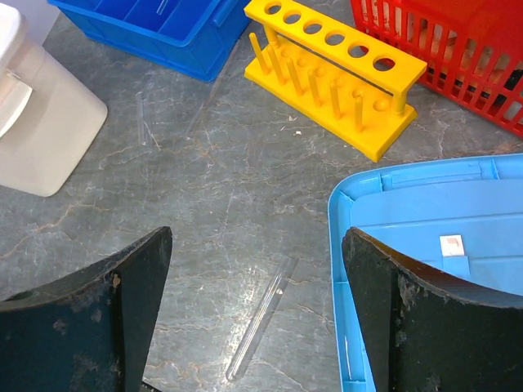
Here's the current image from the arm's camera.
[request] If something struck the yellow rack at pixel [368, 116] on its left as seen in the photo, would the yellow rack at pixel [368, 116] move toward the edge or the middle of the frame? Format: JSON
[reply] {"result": "the edge"}
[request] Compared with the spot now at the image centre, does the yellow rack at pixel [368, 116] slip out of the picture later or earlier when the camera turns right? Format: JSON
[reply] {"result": "later"}
